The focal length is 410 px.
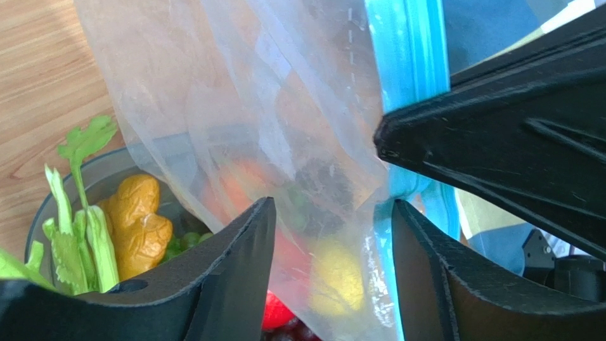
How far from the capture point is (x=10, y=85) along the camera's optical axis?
357mm

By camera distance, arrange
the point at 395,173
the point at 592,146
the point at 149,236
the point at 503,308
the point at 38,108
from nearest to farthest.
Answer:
the point at 503,308 → the point at 592,146 → the point at 395,173 → the point at 149,236 → the point at 38,108

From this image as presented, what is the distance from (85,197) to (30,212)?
0.09 meters

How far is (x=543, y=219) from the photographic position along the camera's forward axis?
104 millimetres

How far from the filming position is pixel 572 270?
45.7 centimetres

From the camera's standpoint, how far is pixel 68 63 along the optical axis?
37.8cm

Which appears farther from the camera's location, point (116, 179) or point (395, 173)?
point (116, 179)

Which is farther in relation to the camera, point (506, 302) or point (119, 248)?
point (119, 248)

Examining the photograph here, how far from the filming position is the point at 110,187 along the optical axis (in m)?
0.32

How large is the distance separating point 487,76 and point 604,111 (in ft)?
0.09

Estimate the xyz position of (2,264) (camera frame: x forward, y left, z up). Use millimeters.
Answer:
(245, 168, -53)

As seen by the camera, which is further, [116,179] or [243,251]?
[116,179]

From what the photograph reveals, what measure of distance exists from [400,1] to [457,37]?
0.37 m

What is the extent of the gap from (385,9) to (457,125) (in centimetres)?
3.3

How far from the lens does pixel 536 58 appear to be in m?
0.09

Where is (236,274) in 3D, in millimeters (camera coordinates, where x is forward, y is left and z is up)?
(93, 14, -23)

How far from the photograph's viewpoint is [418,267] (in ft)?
0.33

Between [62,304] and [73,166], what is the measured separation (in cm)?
28.3

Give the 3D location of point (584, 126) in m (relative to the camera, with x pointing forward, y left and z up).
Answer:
(0.090, -0.066, 0.010)

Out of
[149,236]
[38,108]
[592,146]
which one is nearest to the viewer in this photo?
[592,146]

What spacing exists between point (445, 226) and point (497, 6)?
38.4cm

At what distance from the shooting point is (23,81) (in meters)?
0.36

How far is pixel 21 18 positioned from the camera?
368 mm
